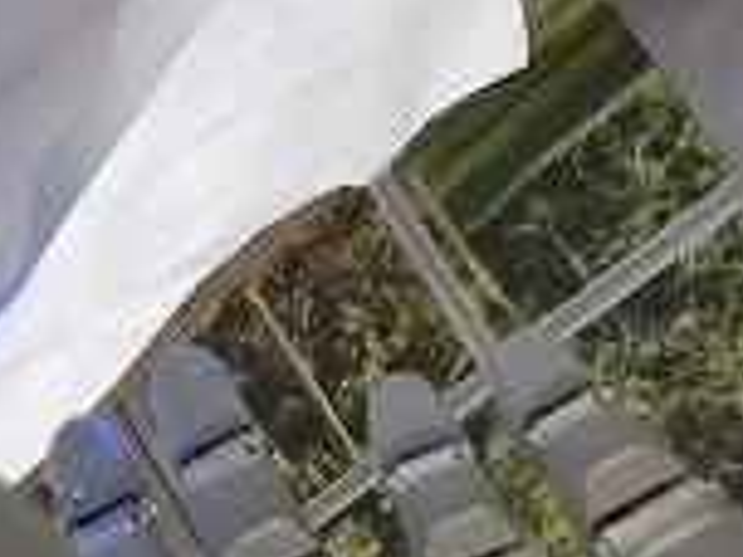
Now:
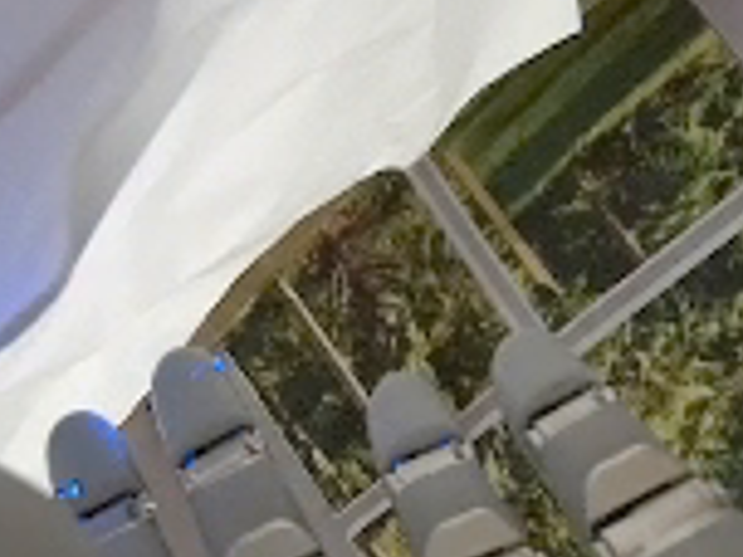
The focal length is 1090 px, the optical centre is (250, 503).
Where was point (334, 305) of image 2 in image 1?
[297, 313]
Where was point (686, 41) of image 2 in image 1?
[633, 78]
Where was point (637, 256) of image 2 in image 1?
[583, 277]
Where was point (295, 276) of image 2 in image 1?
[260, 283]
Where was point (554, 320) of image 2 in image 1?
[503, 334]
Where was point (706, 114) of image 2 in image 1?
[649, 147]
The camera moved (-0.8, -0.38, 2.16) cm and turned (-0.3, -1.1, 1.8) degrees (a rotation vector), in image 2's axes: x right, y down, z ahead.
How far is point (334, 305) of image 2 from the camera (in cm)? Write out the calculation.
Match in image 1: (297, 313)
Lens distortion: small, but non-square pixels can throw off triangulation
Depth by eye ≈ 48.4 cm
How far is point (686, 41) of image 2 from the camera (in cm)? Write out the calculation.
Match in image 1: (633, 78)
Lens distortion: small, but non-square pixels can throw off triangulation
Depth by eye ≈ 42.1 cm
